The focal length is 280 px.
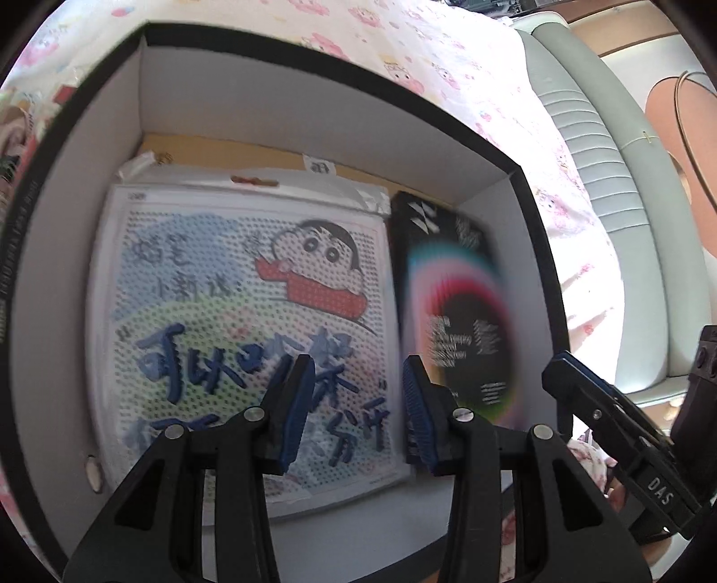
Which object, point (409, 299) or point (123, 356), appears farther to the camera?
point (409, 299)

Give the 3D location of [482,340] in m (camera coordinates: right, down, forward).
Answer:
(0.090, 0.033, 0.177)

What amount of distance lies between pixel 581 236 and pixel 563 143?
493 mm

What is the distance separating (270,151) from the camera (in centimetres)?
16.2

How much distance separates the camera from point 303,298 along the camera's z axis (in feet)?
0.43

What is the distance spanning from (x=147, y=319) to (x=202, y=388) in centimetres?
3.9

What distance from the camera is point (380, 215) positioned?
178 millimetres

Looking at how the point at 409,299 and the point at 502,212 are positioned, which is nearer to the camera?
the point at 409,299

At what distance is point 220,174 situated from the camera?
0.437 ft

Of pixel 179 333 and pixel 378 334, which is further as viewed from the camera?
pixel 378 334

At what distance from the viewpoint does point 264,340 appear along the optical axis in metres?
0.12

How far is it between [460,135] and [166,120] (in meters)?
0.20

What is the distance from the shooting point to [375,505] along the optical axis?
0.391 ft

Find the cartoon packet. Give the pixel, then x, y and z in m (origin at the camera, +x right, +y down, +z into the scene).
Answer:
(242, 323), at (-0.050, 0.013, 0.115)

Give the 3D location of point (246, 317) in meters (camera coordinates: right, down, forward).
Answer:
(-0.049, 0.011, 0.117)

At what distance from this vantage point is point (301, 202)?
0.15 m

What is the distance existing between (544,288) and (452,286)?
84 millimetres

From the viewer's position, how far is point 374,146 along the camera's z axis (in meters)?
0.17
